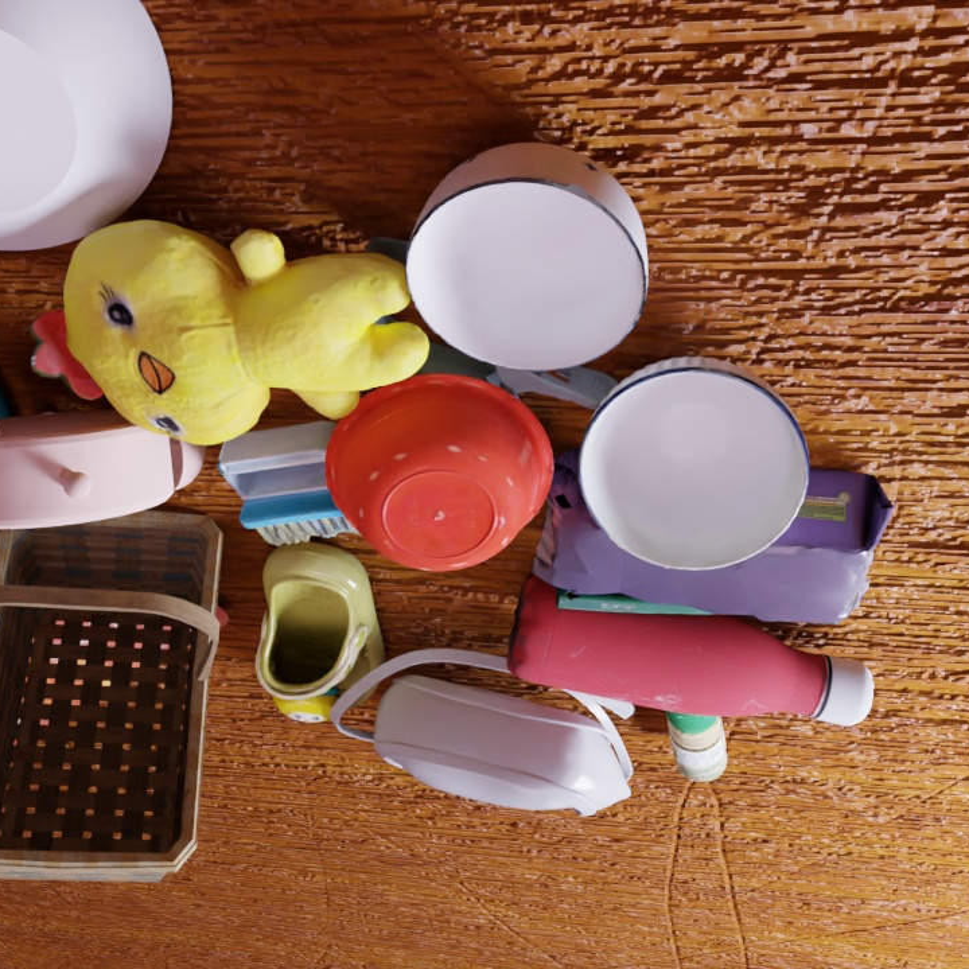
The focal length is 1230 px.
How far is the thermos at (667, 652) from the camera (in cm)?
81.9
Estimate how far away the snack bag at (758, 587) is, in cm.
73.6
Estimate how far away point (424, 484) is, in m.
0.665
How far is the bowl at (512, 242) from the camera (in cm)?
58.7
